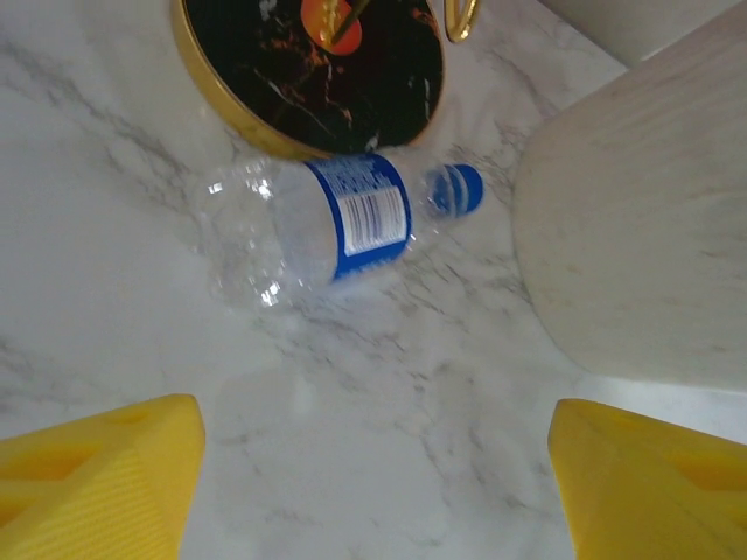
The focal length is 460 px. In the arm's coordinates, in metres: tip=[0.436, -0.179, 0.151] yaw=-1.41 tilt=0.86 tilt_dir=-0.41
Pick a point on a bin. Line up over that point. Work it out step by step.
Bin: at (654, 233)
Where the gripper would land: (219, 385)
Offset right in the picture ≈ 0.193 m
Offset up in the picture ≈ 0.079 m
Picture right, in the arm's axes = (cos(yaw), sin(yaw)) = (cos(-1.41), sin(-1.41)) = (0.160, -0.987)
Picture up, in the arm's axes = (-sin(yaw), cos(yaw)) = (0.987, 0.160)
Move = offset right × picture right + offset up × picture up = 0.193 × (0.160, -0.987) + 0.079 × (0.987, 0.160) = (0.109, -0.178) m
New position = tip + move = (0.436, -0.179) + (0.109, -0.178) = (0.545, -0.357) m
Length of the move = √(0.109² + (-0.178)²) = 0.209 m
Lined up to begin with (within 0.02 m)? 0.209 ≥ 0.02, so no
